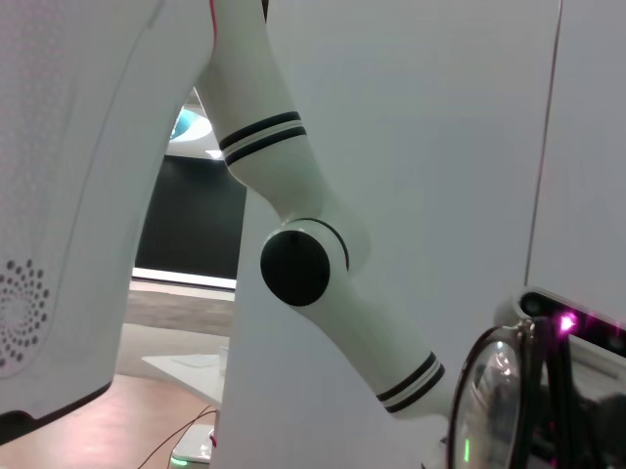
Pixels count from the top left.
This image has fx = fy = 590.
Query: Identify whichever of the surface at (25, 261) and the surface at (480, 276) lies farther from the camera.
Result: surface at (480, 276)
Query: Which is nearer in depth, the surface at (41, 381) or the surface at (125, 410)?
Result: surface at (41, 381)
Query: How far away does the surface at (526, 208) sit from the point where this was shot? I need it in centimetres. No need to be exact. Number only.
Result: 65
Query: I'd like to know the distance between the surface at (41, 381) and the surface at (343, 62). I need it in centimetres. No need to be exact. Number only.
Result: 53
